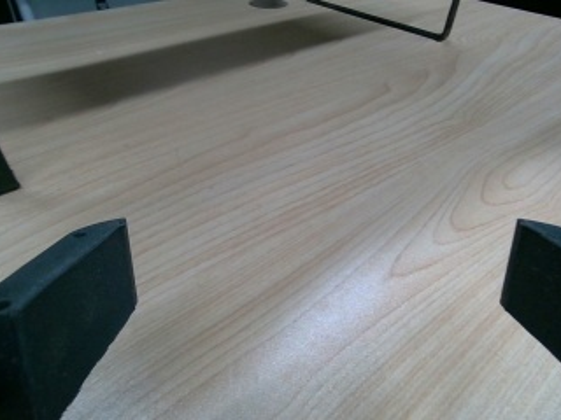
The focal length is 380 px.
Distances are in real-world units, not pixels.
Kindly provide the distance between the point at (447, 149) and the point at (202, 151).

Approximately 12.2 cm

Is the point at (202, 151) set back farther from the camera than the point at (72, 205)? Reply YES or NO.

YES

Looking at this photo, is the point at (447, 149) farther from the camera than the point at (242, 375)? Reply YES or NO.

YES

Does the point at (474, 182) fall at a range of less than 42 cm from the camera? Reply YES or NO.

YES

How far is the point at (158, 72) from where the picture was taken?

Approximately 25.0 cm

